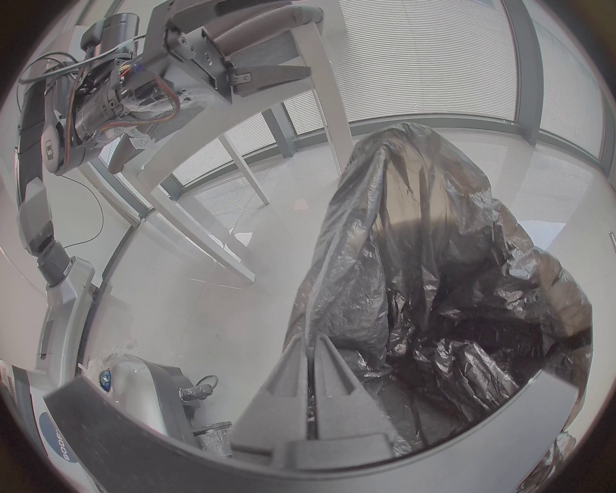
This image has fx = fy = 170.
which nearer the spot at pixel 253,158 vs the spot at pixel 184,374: The spot at pixel 184,374
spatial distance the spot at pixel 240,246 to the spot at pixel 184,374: 0.49 m
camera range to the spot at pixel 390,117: 0.70 m
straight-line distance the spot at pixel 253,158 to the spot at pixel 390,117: 0.91 m
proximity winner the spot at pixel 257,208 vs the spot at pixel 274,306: The spot at pixel 274,306
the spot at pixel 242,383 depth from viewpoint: 0.31 m
